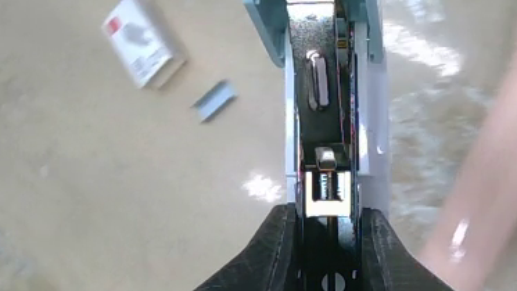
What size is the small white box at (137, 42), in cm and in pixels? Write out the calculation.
Physical size ≈ 5.5 cm
Edges: (113, 12), (166, 79)
Size in the image = sqrt((166 - 113)^2 + (79 - 12)^2) = 85 px
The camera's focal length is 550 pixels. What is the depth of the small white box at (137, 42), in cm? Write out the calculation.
Depth = focal length * physical size / size in the image = 550 * 5.5 / 85 = 35.6 cm
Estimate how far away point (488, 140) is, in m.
0.242
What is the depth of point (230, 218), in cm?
32.5
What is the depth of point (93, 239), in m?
0.365
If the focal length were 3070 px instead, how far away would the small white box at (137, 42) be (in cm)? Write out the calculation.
Depth = focal length * physical size / size in the image = 3070 * 5.5 / 85 = 198.6 cm
